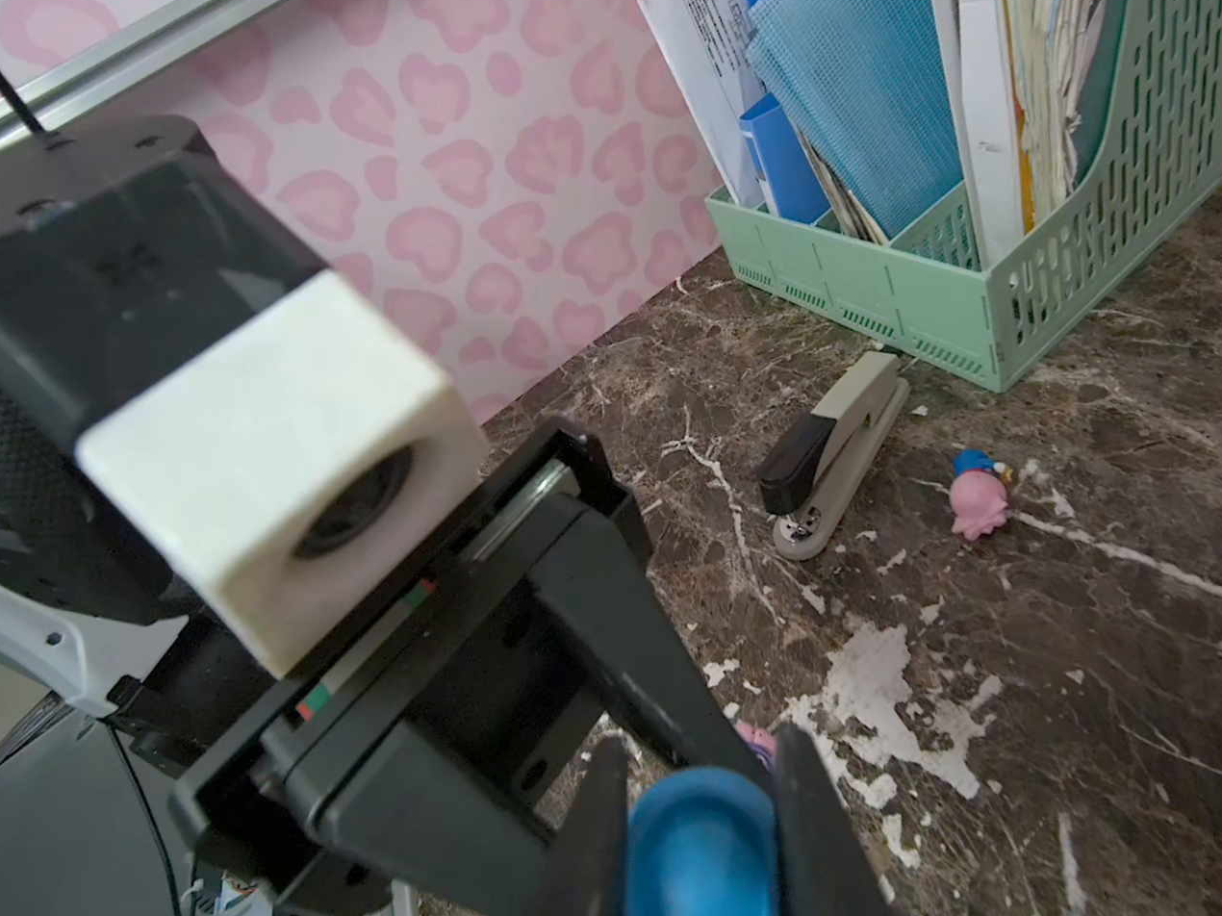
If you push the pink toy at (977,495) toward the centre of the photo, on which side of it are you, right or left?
Right.
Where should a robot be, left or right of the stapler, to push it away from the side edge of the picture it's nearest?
Right.
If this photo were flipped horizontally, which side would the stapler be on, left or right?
Left.
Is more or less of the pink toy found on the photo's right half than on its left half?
More.
